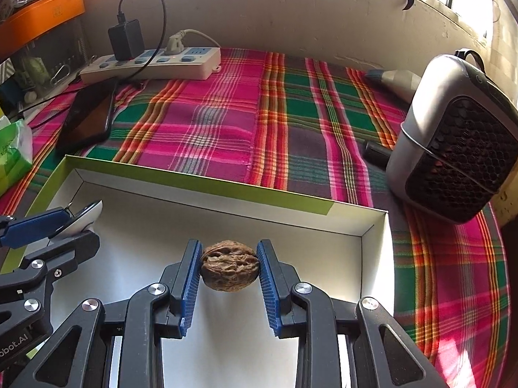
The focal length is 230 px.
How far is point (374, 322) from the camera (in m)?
0.054
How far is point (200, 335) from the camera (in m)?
0.108
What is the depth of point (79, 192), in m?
0.169
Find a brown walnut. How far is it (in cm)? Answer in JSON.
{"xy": [229, 265], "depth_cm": 10.1}
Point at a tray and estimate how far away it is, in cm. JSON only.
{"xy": [214, 190], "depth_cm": 13.4}
